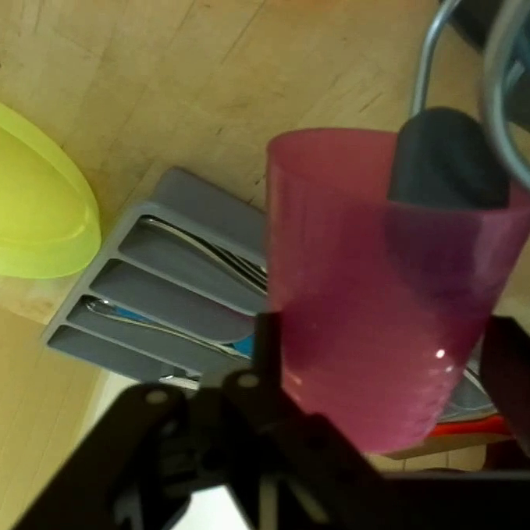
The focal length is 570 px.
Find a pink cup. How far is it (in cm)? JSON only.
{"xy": [388, 270], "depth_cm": 13.6}
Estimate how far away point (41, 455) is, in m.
1.447
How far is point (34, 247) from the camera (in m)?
0.431
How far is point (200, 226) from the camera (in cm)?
30.9
